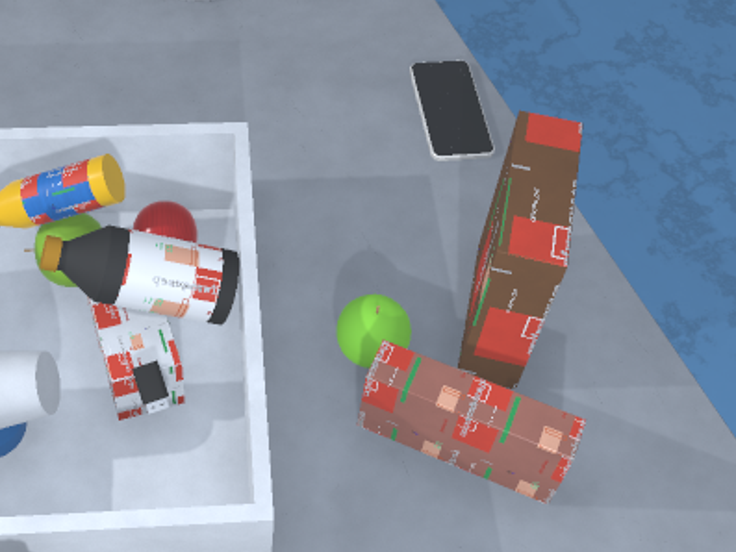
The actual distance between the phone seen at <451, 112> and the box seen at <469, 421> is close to 432 millimeters.
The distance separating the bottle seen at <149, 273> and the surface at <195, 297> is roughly 46 millimeters.
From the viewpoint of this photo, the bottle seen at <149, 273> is 917 millimeters away.
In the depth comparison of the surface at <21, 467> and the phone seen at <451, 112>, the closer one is the surface at <21, 467>.
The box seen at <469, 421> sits 916 millimeters from the camera.
